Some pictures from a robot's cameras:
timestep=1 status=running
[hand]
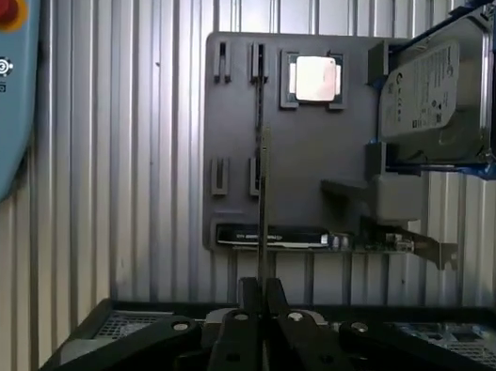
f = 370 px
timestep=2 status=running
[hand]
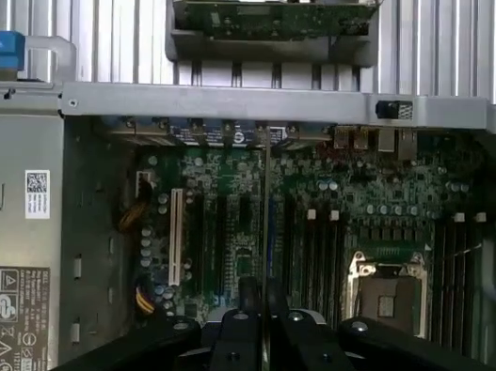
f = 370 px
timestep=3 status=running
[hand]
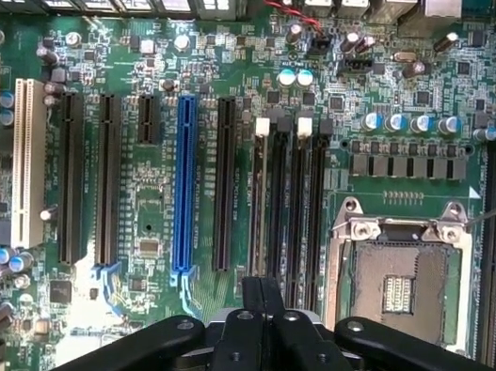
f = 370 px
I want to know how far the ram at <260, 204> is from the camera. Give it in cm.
19.8
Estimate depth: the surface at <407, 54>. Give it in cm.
19.6
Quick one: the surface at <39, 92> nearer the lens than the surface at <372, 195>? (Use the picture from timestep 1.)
no
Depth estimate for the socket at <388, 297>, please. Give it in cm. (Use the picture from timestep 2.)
35.5
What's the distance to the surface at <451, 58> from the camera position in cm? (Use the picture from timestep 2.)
37.9
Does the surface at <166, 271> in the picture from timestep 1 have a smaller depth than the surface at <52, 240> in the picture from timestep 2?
no
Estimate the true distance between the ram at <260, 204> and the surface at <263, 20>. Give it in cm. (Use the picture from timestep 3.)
9.8
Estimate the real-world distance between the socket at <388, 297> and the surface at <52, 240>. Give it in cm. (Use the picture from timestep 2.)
29.6
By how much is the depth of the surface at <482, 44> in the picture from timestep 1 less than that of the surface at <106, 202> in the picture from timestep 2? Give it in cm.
3.8
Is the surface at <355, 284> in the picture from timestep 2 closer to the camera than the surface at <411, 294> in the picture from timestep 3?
no
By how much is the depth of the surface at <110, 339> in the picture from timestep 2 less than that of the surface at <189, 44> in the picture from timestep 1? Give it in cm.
8.1
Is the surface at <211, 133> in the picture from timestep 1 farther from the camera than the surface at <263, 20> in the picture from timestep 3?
yes
